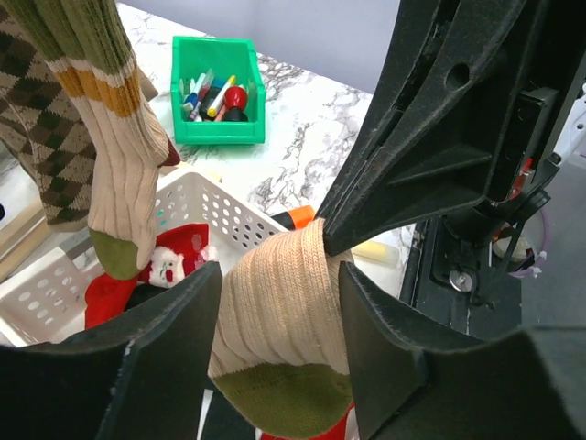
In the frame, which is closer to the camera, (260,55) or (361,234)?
(361,234)

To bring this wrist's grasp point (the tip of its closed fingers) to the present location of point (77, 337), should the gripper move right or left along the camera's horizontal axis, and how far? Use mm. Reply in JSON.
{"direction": "left", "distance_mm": 39}

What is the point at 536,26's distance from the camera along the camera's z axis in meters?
0.118

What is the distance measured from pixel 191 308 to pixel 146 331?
2.4 centimetres

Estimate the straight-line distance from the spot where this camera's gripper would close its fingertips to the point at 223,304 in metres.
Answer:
0.028

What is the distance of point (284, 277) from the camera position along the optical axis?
0.459 feet

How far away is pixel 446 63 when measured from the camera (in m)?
0.127

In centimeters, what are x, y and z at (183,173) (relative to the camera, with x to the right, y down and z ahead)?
(-11.4, -5.1, 36.3)

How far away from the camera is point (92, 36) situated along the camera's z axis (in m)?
0.136

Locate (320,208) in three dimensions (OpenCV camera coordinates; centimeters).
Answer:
(1.0, -0.7, 15.6)

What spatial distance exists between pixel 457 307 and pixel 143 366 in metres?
0.417

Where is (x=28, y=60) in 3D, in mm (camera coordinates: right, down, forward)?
(-154, -94, 205)

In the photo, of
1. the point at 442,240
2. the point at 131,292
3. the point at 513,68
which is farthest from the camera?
the point at 442,240

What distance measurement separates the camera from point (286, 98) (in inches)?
24.35

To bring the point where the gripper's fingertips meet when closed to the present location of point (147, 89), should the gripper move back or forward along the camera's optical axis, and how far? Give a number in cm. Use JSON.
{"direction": "forward", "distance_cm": 10.4}

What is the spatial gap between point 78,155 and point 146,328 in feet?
0.827

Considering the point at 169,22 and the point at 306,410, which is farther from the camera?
the point at 169,22

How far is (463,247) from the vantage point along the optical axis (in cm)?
46.3

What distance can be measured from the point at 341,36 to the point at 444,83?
0.611 m

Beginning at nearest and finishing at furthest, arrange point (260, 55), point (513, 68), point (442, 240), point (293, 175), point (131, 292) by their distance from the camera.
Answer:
point (513, 68) < point (131, 292) < point (442, 240) < point (293, 175) < point (260, 55)

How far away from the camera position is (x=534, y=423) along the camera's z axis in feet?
0.107

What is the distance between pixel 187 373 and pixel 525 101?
0.497ft

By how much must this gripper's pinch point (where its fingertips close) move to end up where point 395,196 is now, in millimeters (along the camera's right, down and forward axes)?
(49, -31, 5)

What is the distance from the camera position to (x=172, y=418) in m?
0.086

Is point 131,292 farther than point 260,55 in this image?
No

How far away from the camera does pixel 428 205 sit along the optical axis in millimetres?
164

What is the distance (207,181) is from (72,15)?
0.242 metres
